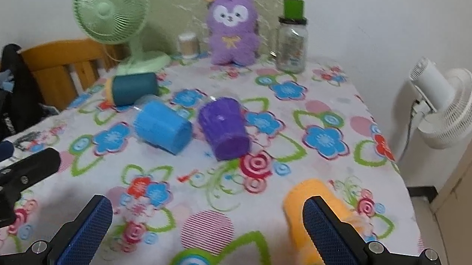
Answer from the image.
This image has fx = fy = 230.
Which way does the green lid slide in the picture if it's pulled toward the blue cup @ (157, 123), right or left?
Answer:
left
Which way would you flick the green lid, right or left from the camera's view, to shrink its gap to the blue cup @ (157, 123)?
Answer:
left
